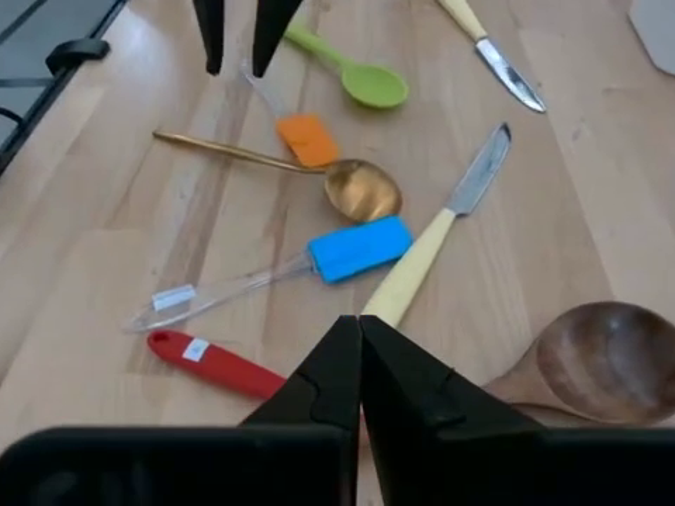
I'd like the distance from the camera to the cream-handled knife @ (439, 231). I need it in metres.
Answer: Estimated at 0.279 m.
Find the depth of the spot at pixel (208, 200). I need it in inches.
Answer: I'd estimate 12.3 in.
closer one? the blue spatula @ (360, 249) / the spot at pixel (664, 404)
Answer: The spot at pixel (664, 404) is nearer.
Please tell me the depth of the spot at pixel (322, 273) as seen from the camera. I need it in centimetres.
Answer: The spot at pixel (322, 273) sits about 26.3 cm away.
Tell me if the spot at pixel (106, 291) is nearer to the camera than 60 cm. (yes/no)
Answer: yes
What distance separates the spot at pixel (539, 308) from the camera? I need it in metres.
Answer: Somewhere near 0.252 m.
